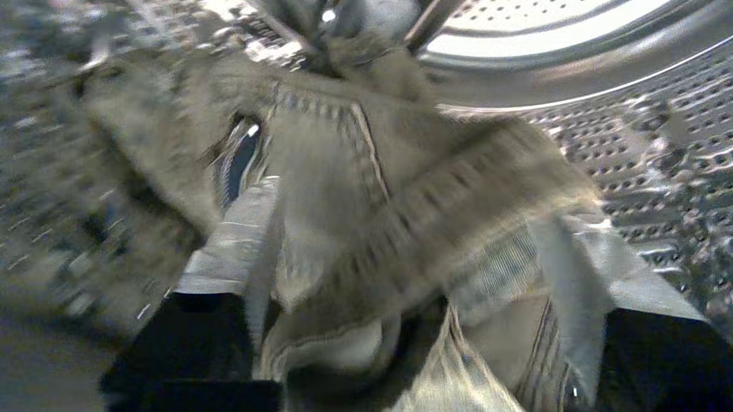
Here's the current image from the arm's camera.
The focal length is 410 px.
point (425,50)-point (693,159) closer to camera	Point (693,159).
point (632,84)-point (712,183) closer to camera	Point (712,183).
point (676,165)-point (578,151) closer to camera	Point (676,165).
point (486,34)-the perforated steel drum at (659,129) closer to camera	The perforated steel drum at (659,129).
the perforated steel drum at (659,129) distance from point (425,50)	246 mm.
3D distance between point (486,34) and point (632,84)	156 mm.
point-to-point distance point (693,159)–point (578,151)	88 mm.
